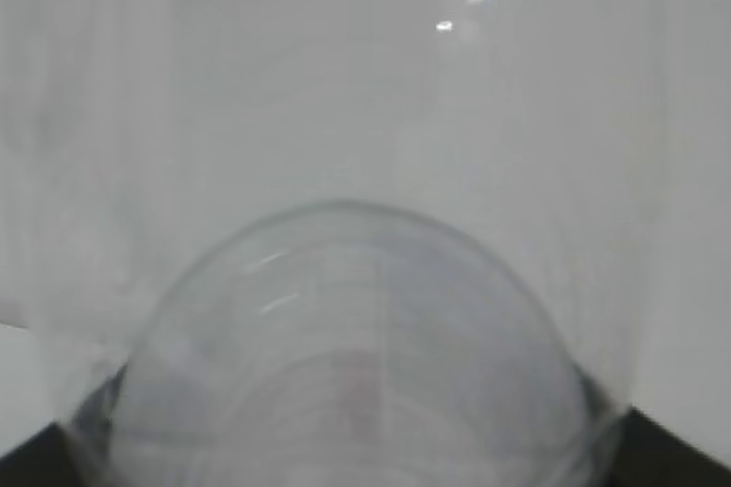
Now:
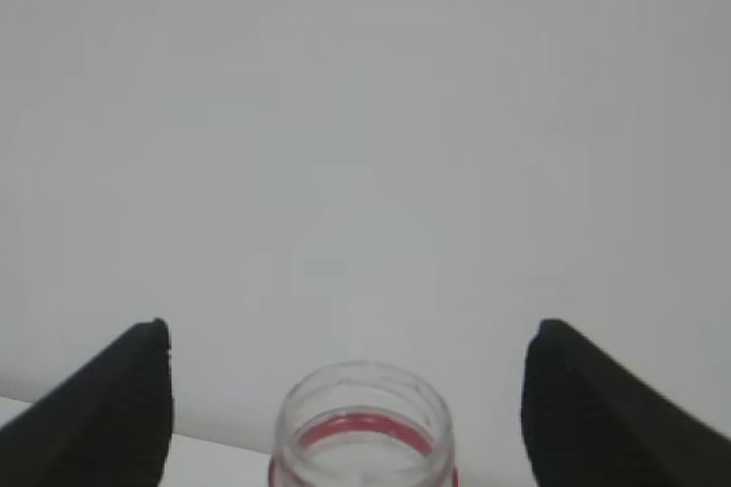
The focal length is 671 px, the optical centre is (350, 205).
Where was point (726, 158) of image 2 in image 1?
[725, 72]
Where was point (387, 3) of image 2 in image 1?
out of view
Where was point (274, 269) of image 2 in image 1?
[221, 181]
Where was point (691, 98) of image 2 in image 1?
[696, 0]
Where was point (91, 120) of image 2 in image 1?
out of view
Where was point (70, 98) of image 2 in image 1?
out of view
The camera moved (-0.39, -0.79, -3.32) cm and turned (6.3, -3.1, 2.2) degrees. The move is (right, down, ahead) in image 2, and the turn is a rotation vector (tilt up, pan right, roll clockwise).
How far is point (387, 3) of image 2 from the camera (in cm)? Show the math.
Match in image 1: out of view, so can't triangulate
Depth ≈ 29.5 cm
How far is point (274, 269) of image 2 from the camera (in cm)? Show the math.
Match in image 1: (221, 181)
Lens distortion: small
Without the rotation = (221, 181) rotated by (-6.3, 3.1, -2.2) degrees = (259, 259)
Disparity in x = 259 - 274 = -15 px
Pixels from centre = 259 - 350 = -91 px
Depth = (focal length · move right - pixels from centre · move ahead) / disparity = (671 · (-0.39) - (-91) · (-3.32)) / (-15) = (-261.69 - 302.12) / (-15) = -563.81 / (-15) = 37.6 cm
